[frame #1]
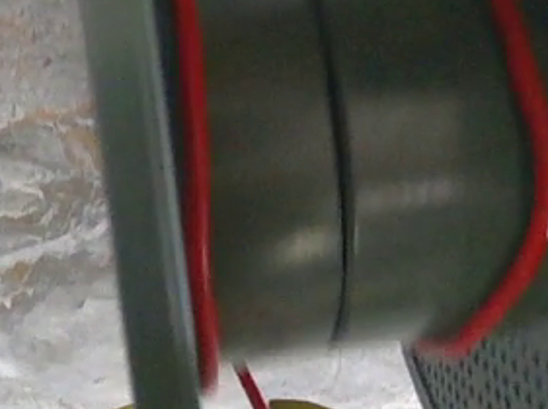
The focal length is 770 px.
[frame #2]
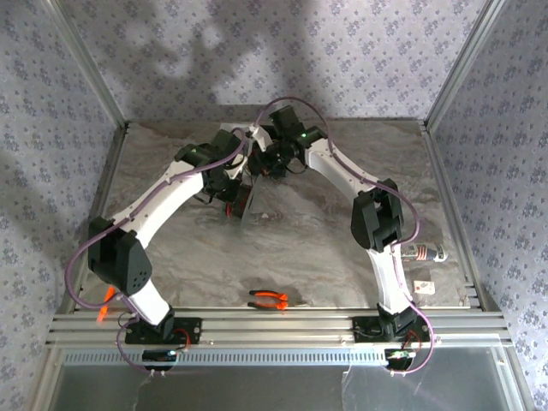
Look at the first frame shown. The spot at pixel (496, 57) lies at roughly 107 millimeters from the camera.
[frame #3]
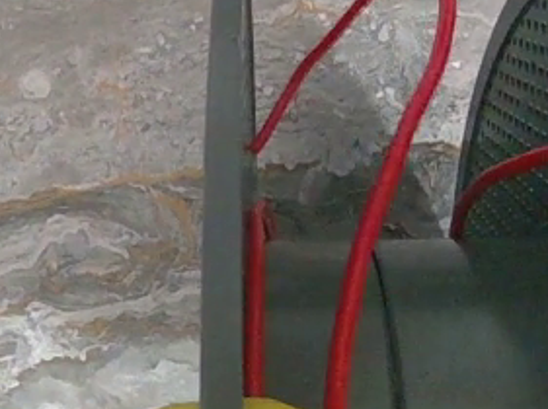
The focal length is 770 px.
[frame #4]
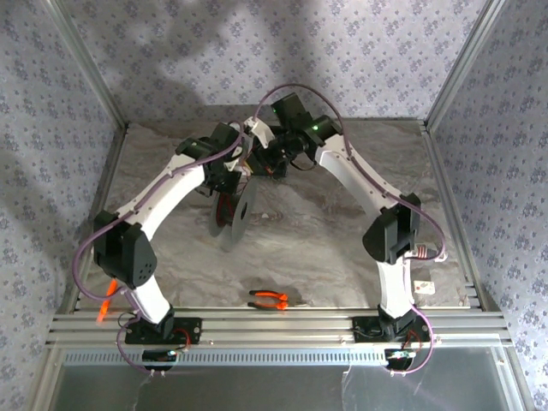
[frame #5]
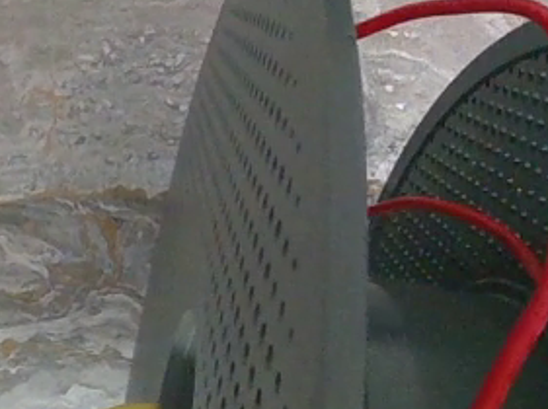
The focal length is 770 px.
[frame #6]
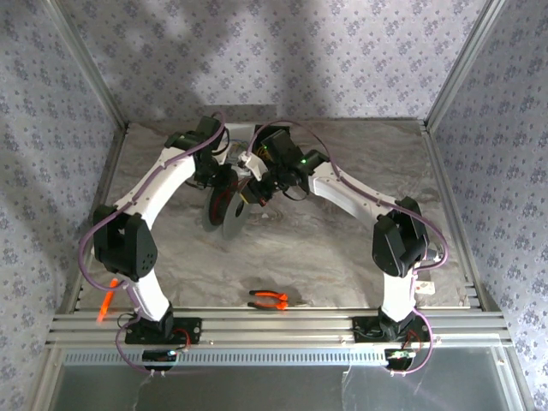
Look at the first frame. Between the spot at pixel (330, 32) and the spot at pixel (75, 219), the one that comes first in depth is the spot at pixel (330, 32).
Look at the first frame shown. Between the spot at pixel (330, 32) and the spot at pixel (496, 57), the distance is 24 millimeters.
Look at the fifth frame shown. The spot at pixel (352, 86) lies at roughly 66 millimeters from the camera.
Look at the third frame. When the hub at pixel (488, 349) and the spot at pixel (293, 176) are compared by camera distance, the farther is the spot at pixel (293, 176).
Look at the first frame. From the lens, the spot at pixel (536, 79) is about 106 millimeters away.
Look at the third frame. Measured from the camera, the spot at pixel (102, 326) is 260 millimeters away.
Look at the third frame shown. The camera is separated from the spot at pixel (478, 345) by 146 millimeters.
